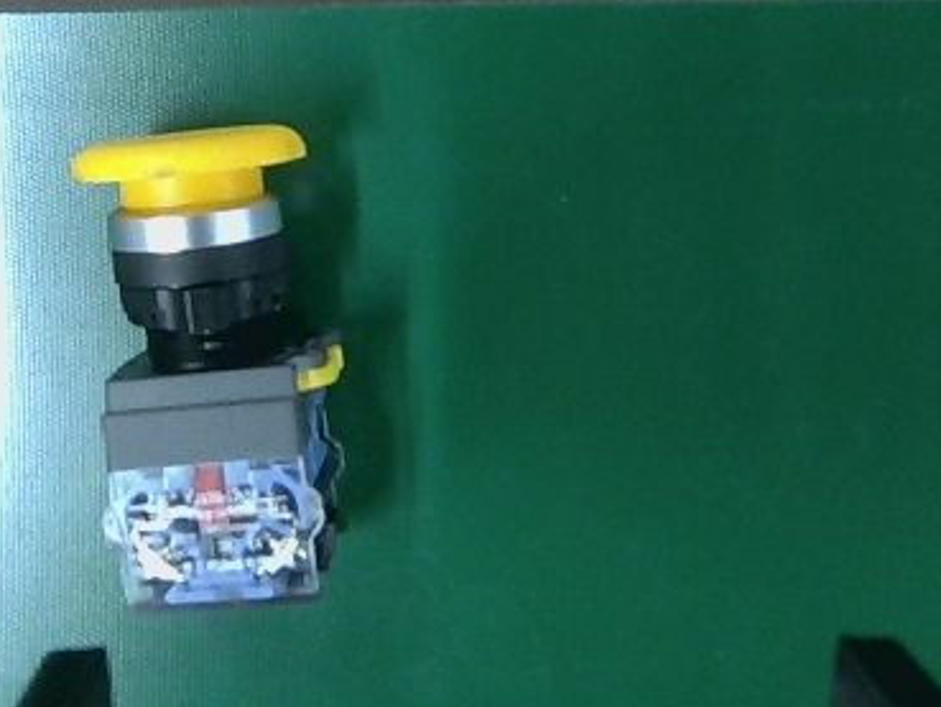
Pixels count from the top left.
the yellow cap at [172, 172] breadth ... 13 mm
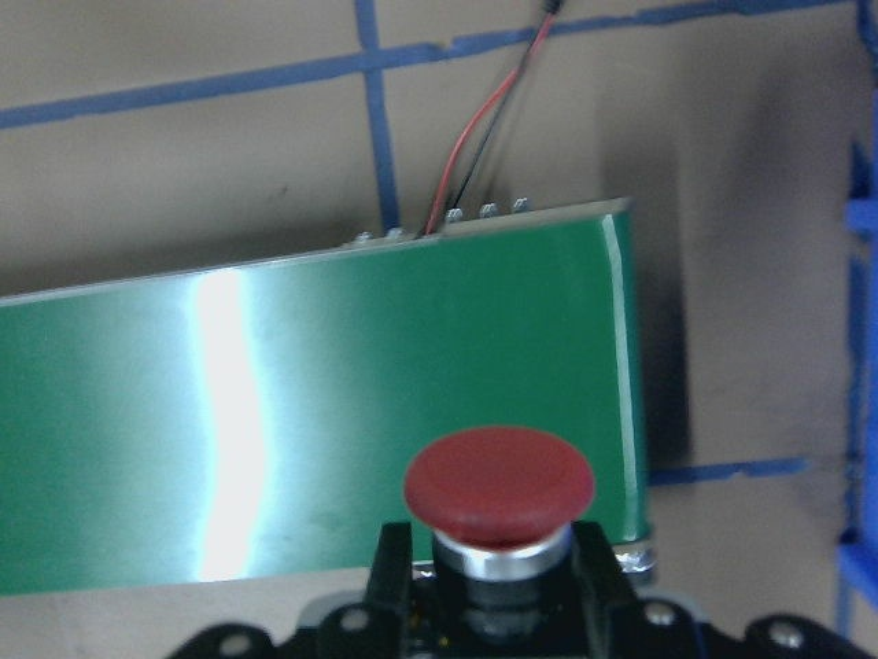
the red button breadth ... 41 mm
